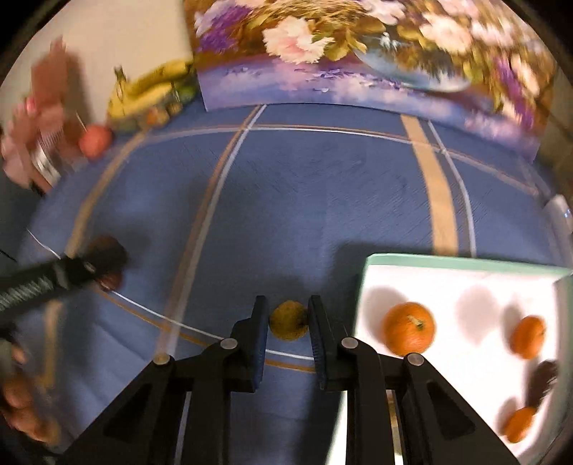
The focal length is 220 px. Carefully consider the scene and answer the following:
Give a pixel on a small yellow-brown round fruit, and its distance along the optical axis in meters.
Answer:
[288,320], 0.113 meters

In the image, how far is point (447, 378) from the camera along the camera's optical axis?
0.102 metres

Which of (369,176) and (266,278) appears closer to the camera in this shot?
(266,278)

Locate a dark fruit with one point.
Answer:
[542, 383]

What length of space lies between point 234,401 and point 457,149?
0.344m

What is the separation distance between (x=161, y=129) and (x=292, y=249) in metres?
0.316

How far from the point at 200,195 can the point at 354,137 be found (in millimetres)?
171

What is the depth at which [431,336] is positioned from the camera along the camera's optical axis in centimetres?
10.0

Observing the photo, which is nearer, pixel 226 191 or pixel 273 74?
pixel 226 191

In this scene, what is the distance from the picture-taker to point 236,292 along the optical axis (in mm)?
153

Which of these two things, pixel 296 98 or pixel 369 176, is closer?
pixel 369 176

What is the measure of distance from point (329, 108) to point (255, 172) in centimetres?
14.8

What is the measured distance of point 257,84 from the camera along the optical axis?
24.3cm

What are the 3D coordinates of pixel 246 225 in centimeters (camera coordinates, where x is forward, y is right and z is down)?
(17.5, -3.2, -1.6)

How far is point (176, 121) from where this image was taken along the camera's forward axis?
289 mm

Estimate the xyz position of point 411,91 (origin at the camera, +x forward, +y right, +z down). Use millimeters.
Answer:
(199, 165, -201)

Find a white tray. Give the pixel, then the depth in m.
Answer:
(465, 282), 0.128 m

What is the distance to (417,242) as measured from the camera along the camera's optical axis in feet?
0.487

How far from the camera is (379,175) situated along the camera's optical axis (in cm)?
18.0

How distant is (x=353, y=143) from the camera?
0.204 m
